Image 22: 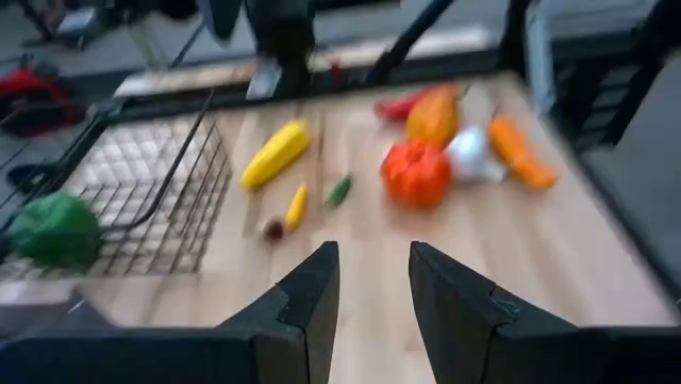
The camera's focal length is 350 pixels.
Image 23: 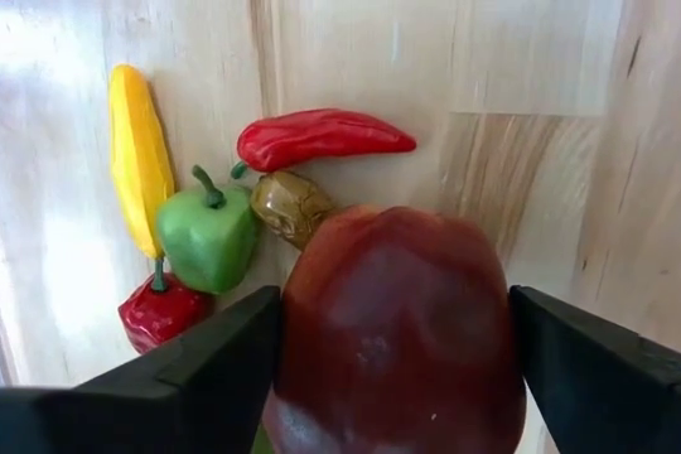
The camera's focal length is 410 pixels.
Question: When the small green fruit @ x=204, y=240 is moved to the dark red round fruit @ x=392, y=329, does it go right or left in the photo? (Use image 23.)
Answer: right

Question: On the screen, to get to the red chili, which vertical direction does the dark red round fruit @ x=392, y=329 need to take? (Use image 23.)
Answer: up

